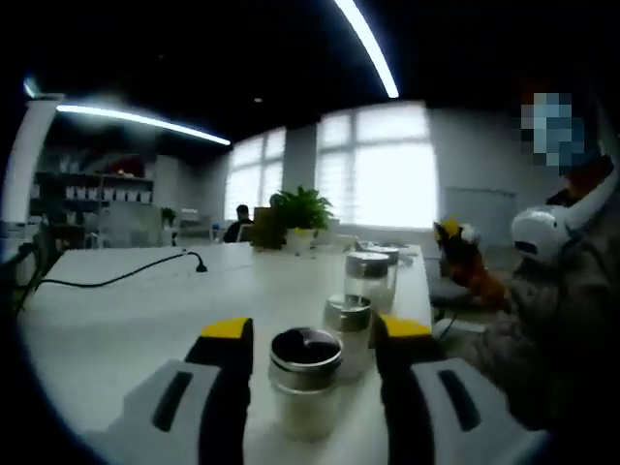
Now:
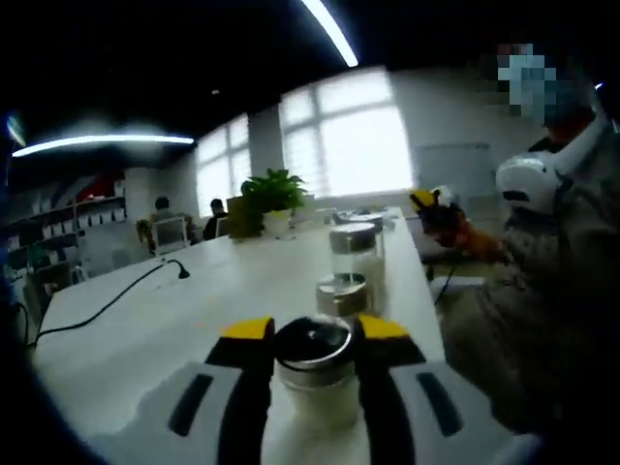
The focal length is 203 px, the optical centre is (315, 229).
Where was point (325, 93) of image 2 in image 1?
[363, 120]
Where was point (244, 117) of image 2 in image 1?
[282, 131]
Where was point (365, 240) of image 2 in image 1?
[378, 269]
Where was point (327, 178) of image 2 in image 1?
[355, 206]
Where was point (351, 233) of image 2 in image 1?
[366, 261]
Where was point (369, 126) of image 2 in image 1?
[402, 160]
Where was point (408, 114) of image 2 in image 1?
[441, 154]
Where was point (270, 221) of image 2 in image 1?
[292, 237]
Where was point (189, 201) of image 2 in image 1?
[216, 201]
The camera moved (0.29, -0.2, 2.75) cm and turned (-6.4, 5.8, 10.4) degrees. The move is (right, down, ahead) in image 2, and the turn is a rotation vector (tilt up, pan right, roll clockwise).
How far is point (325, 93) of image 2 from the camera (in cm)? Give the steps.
Same point in image 1: (363, 120)
Lens distortion: too large to triangulate
Estimated depth ~ 243.7 cm
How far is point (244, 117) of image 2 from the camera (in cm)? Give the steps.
Same point in image 1: (282, 131)
Lens distortion: too large to triangulate
Estimated depth ~ 307.3 cm
